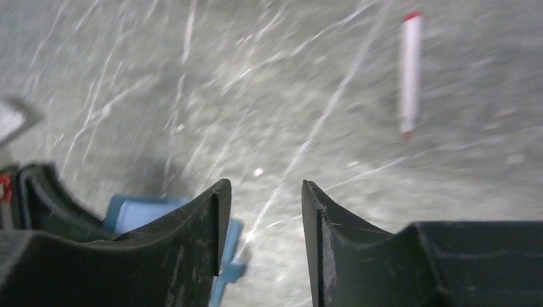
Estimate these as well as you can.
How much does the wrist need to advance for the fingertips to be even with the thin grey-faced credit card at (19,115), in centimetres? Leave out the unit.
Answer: 7.6
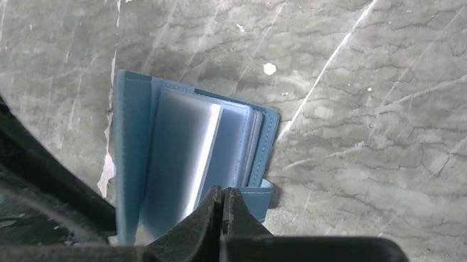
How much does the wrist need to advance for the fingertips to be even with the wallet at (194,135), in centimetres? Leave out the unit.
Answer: 4.0
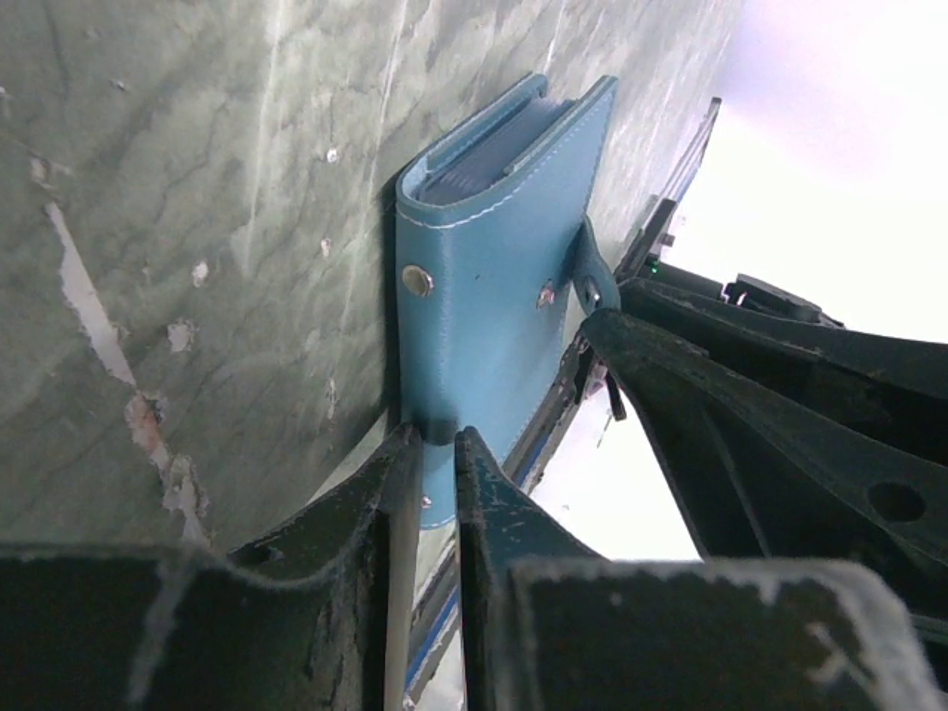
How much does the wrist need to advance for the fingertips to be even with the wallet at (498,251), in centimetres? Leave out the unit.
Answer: 2.4
